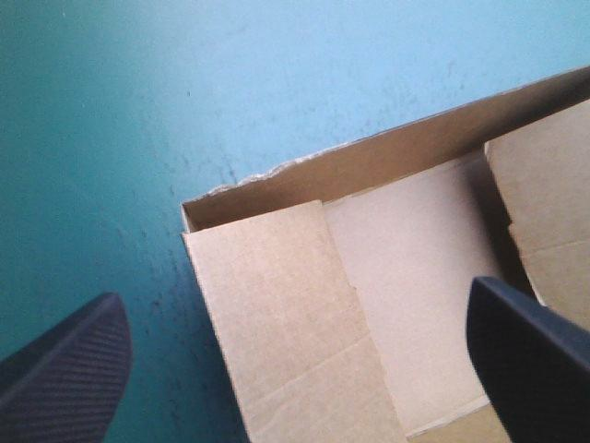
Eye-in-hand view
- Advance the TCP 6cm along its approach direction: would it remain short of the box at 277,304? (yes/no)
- Yes
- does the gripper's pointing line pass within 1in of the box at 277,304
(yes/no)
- No
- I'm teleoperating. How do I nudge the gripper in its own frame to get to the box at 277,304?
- Left by 0.8cm, then down by 6.5cm, then forward by 10.3cm
